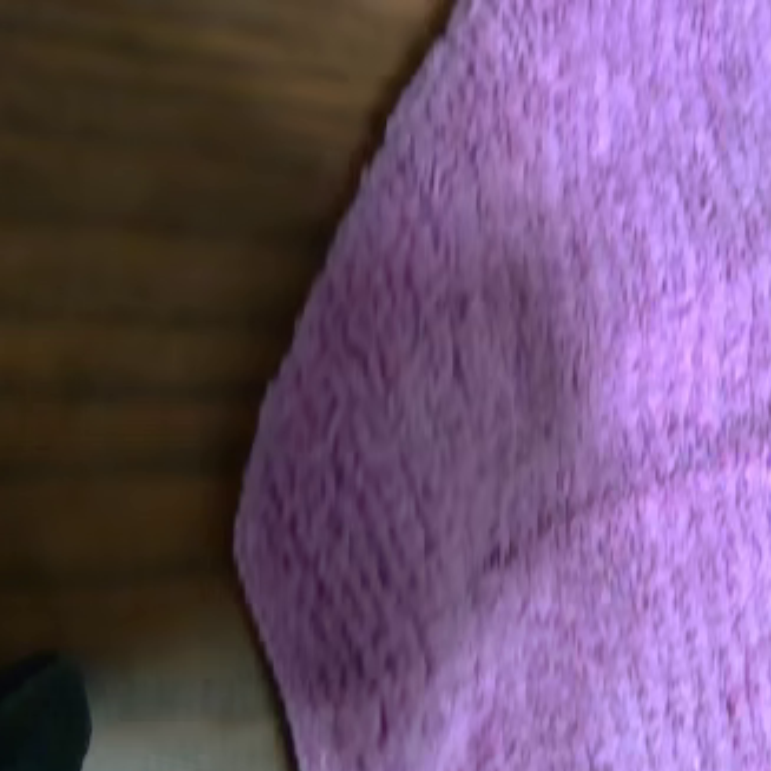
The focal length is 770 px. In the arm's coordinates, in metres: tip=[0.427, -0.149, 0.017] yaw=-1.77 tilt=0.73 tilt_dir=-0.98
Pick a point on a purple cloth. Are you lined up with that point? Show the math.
Purple cloth: pixel (699, 435)
Where the gripper would land, going straight down: (335, 650)
Gap right in the picture: about 0.081 m
Gap up in the picture: about 0.035 m
Picture right, in the arm's axes = (cos(yaw), sin(yaw)) = (cos(-1.77), sin(-1.77)) = (-0.198, -0.980)
Picture up, in the arm's axes = (-sin(yaw), cos(yaw)) = (0.980, -0.198)
Move = gap right * picture right + gap up * picture up = 0.081 * (-0.198, -0.980) + 0.035 * (0.980, -0.198) = (0.018, -0.086) m
Goal = tip + move = (0.427, -0.149) + (0.018, -0.086) = (0.445, -0.235) m
Length of the move = sqrt(0.018^2 + (-0.086)^2) = 0.088 m
Lined up (within 0.02 m)? 0.088 >= 0.02, so no
